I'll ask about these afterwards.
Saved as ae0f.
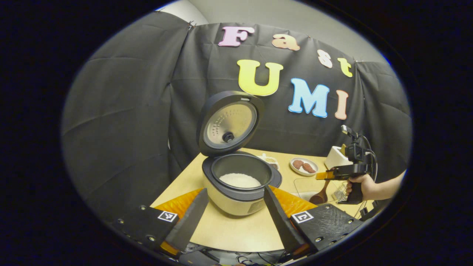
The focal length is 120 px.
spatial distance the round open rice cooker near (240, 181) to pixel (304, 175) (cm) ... 43.4
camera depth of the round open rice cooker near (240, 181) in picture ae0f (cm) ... 49.1
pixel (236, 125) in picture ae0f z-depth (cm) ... 47.0
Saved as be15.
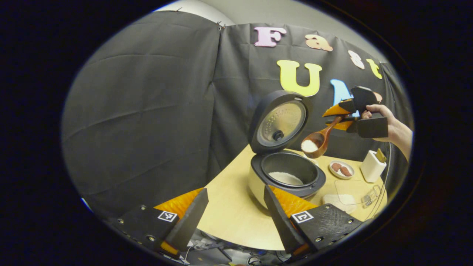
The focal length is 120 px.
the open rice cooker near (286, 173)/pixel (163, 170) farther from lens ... pixel (163, 170)
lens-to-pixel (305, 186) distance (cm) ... 29.4
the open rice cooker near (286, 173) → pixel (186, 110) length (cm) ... 78.2
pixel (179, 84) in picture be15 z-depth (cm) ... 67.3
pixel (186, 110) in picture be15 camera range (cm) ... 78.3
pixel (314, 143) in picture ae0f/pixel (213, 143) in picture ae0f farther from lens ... pixel (314, 143) in picture ae0f
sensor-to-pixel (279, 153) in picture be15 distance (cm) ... 47.7
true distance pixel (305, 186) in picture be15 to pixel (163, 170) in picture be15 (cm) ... 86.5
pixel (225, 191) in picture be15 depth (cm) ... 46.6
